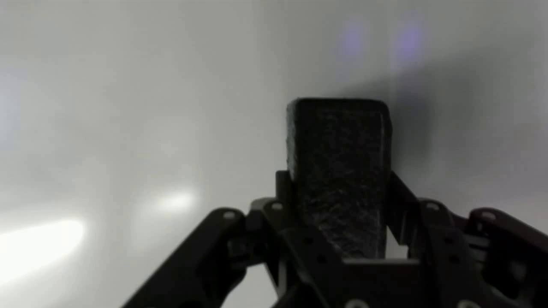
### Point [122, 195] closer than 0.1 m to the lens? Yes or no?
No.

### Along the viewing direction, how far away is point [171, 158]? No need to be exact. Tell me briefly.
The photo places point [171, 158] at a depth of 0.20 m.

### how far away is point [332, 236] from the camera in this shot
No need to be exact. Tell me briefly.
The distance between the lens and point [332, 236] is 0.15 m.

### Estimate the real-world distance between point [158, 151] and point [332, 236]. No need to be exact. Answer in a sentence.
Point [332, 236] lies at a distance from point [158, 151] of about 0.12 m.

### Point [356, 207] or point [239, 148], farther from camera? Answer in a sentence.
Of point [356, 207] and point [239, 148], the more distant from the viewpoint is point [239, 148].

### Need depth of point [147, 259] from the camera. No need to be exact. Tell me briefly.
In camera coordinates, point [147, 259] has a depth of 0.21 m.

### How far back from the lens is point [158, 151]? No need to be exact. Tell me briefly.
The photo places point [158, 151] at a depth of 0.20 m.

